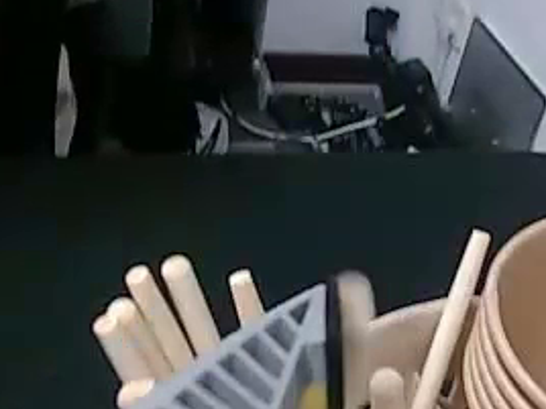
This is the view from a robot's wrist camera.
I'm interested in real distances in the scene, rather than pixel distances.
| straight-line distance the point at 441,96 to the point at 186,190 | 130.1 cm |
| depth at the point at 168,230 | 47.1 cm |
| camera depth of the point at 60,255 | 45.1 cm |
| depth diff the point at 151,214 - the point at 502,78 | -101.5 cm |
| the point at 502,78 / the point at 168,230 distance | 113.1 cm |
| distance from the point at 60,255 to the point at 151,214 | 5.0 cm |
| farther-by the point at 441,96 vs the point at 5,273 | 129.3 cm |
